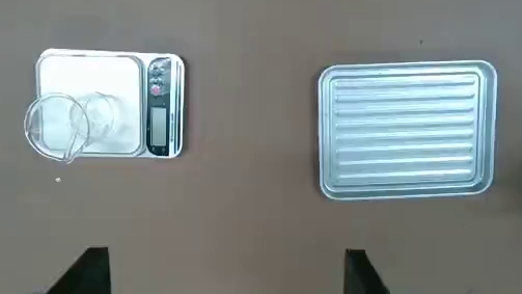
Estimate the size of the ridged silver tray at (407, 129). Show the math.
Actual size ≈ 25.6 cm
Edge pixels: (319, 133), (494, 127)
Apparent size = √((494 − 319)² + (133 − 127)²) = 175 px
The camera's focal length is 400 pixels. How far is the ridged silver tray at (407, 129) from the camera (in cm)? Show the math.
Distance = focal length × actual size ÷ apparent size = 400 × 25.6 ÷ 175 = 58.5 cm
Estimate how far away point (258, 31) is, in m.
0.574
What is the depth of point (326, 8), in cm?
57.0
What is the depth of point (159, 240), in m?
0.613
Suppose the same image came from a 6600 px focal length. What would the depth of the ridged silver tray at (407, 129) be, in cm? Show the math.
Distance = focal length × actual size ÷ apparent size = 6600 × 25.6 ÷ 175 = 965.5 cm
